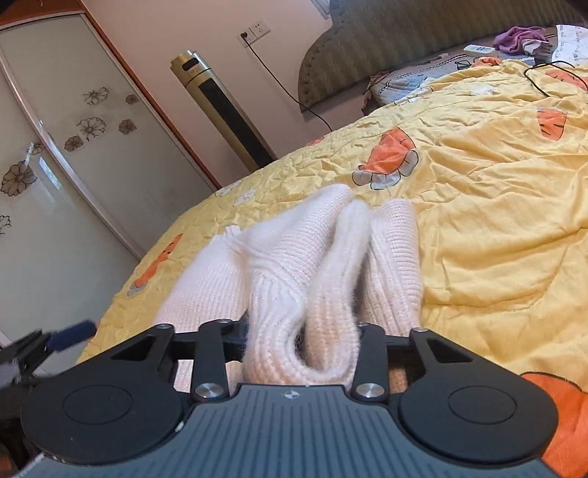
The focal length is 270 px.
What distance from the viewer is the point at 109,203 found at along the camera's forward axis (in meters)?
1.008

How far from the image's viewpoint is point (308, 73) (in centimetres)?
117.9

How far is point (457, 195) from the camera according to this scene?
225mm

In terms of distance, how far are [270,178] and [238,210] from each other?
0.397ft

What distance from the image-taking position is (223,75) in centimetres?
125.9

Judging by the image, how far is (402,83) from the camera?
753 millimetres

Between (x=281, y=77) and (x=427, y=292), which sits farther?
(x=281, y=77)

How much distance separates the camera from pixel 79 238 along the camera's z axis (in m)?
0.865

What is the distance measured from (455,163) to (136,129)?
1.528 meters

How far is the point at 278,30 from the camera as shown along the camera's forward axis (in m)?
1.071

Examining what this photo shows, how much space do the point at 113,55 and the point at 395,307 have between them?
196.6cm

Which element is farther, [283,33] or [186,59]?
[283,33]

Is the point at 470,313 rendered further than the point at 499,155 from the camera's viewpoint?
No

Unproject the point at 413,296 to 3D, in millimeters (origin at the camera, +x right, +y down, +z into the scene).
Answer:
(64, 26, 129)

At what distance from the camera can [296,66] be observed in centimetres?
118.1

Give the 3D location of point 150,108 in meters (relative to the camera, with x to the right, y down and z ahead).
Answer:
(-0.853, -0.841, 1.370)

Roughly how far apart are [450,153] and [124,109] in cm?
158.3

